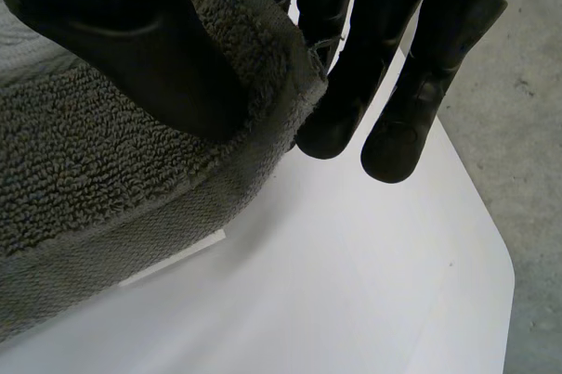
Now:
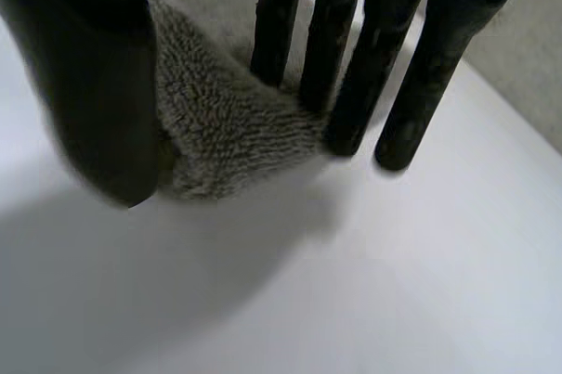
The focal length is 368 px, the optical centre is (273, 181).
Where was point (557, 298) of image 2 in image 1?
[305, 294]
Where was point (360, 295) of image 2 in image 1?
out of view
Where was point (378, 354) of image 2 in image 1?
out of view
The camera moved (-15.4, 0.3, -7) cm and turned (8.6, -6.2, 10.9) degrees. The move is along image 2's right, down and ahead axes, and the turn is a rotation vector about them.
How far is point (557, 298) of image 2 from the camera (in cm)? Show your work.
Match in image 1: (305, 294)
Lens distortion: small
Without the rotation = (305, 294) rotated by (-8.6, 6.2, -10.9) degrees = (377, 348)
Parallax in x = 377 - 557 = -180 px
Pixels from centre = 377 - 273 = 104 px
Depth = (focal length * move right - pixels from centre * move ahead) / parallax = (368 * (-15.4) - 104 * (-7)) / (-180) = (-5667.2 - (-728)) / (-180) = -4939.2 / (-180) = 27.4 cm
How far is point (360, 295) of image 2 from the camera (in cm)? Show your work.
Match in image 1: out of view, so can't triangulate
Depth ≈ 16.7 cm
